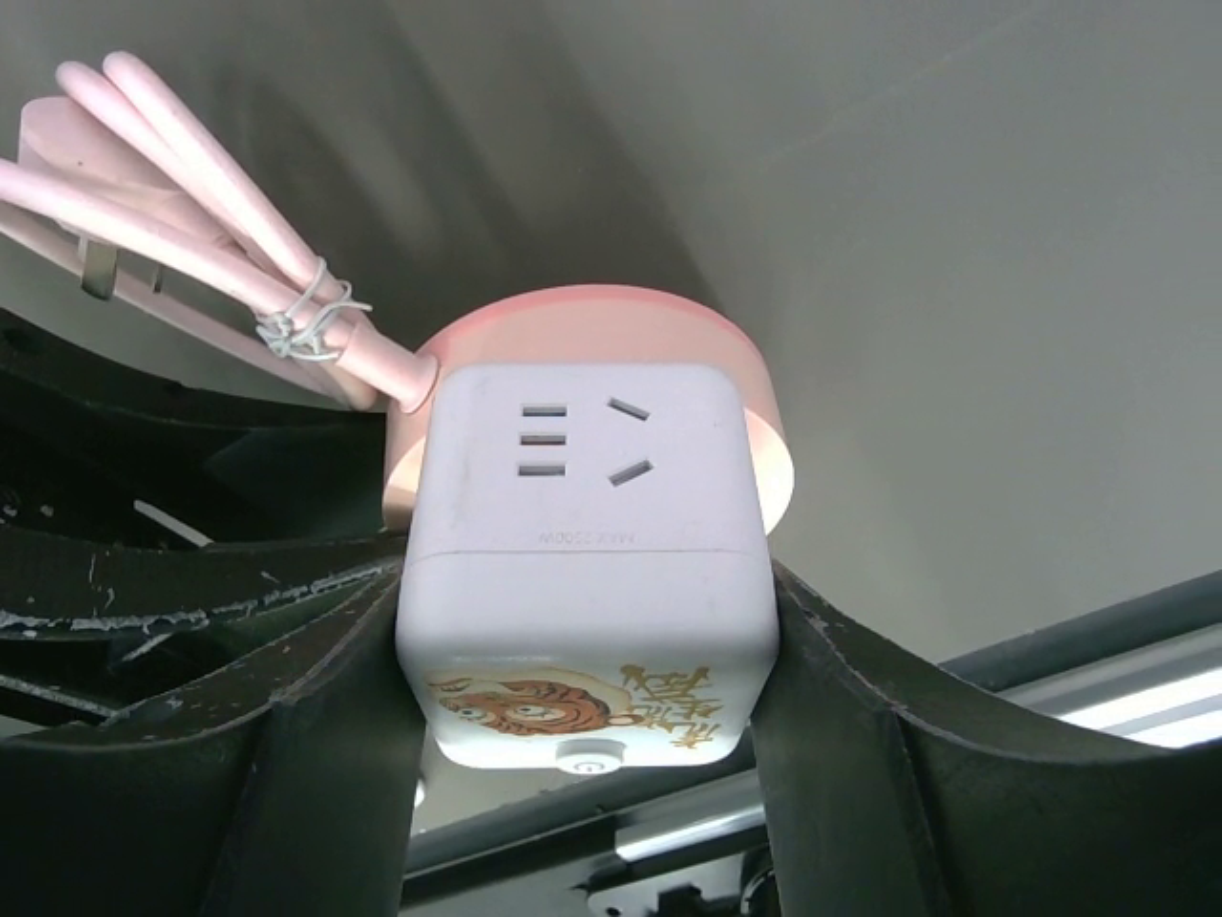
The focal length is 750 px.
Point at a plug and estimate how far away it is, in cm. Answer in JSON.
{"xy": [587, 625], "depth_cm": 10.1}
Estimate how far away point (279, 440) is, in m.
0.18
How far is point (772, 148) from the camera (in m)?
0.20
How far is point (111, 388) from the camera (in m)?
0.16
